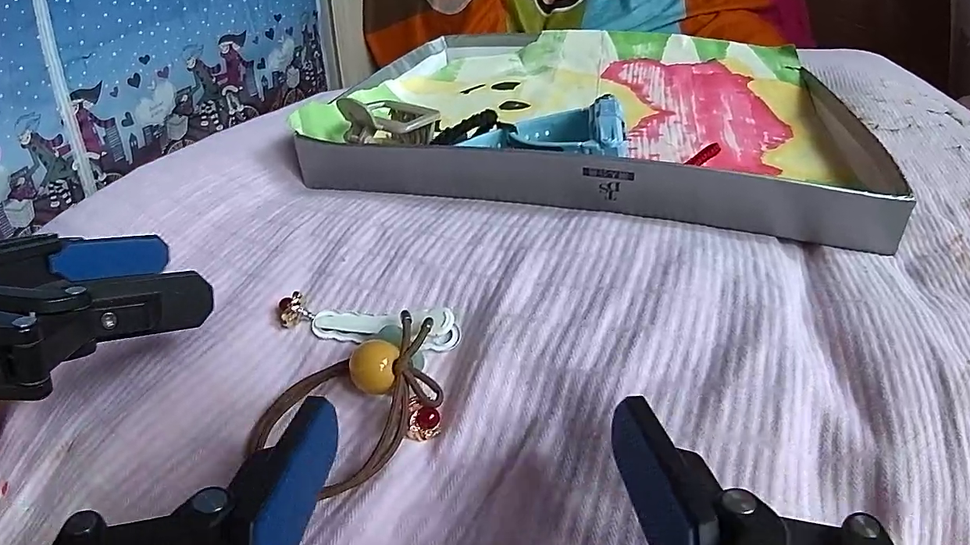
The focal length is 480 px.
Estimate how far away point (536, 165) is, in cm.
21.6
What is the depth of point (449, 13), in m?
1.195
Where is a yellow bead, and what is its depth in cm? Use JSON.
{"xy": [372, 372], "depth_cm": 15.1}
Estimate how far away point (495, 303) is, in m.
0.177
